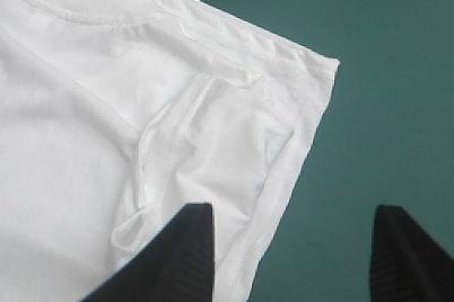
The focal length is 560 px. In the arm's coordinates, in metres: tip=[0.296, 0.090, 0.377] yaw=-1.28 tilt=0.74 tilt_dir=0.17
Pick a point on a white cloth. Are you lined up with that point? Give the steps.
White cloth: pixel (99, 100)
Spot straight below the gripper: (241, 294)
Offset right in the picture ≈ -0.113 m
Offset up in the picture ≈ 0.135 m
Picture right, in the arm's axes = (cos(yaw), sin(yaw)) = (cos(-1.28), sin(-1.28)) = (0.287, -0.958)
Picture up, in the arm's axes = (-sin(yaw), cos(yaw)) = (0.958, 0.287)
Move = offset right * picture right + offset up * picture up = -0.113 * (0.287, -0.958) + 0.135 * (0.958, 0.287) = (0.097, 0.147) m
Target = tip + move = (0.296, 0.090) + (0.097, 0.147) = (0.393, 0.237) m
Distance to move = sqrt(0.097^2 + 0.147^2) = 0.176 m
Lined up (within 0.02 m)? 0.176 >= 0.02, so no
